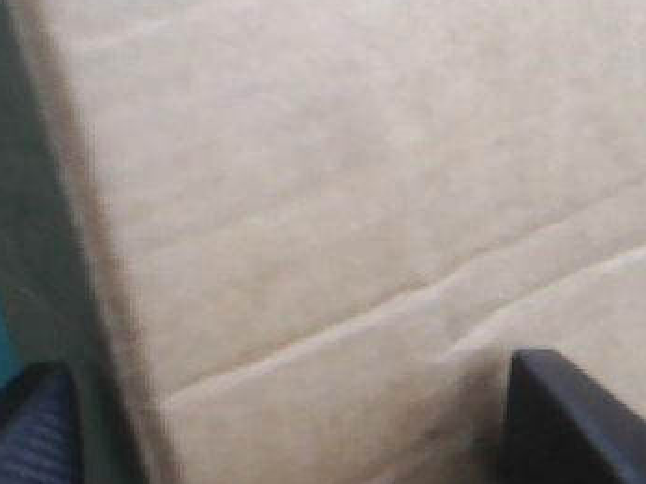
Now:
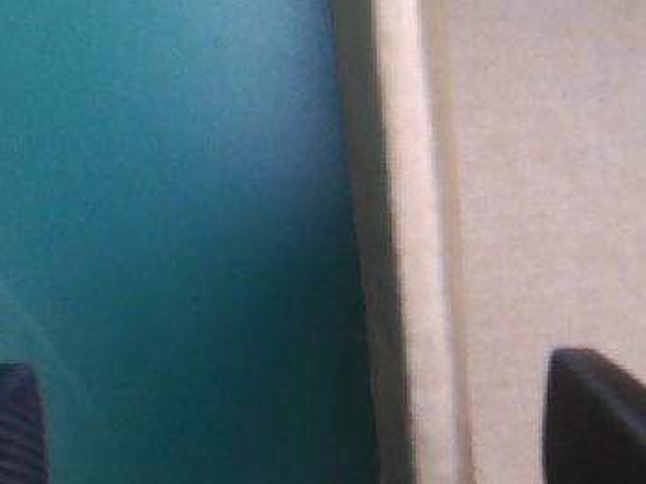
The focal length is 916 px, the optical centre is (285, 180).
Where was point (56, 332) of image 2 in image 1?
out of view
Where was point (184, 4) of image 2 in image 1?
out of view
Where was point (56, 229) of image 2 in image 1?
out of view
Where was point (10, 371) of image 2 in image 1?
on the gripper
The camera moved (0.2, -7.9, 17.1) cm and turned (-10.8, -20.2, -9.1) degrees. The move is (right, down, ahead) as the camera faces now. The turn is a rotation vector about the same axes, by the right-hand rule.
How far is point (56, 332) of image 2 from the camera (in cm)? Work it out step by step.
Match in image 1: out of view, so can't triangulate
Estimated depth: about 19.2 cm
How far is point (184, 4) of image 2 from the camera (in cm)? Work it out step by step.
Match in image 1: out of view, so can't triangulate
Estimated depth: about 19.0 cm
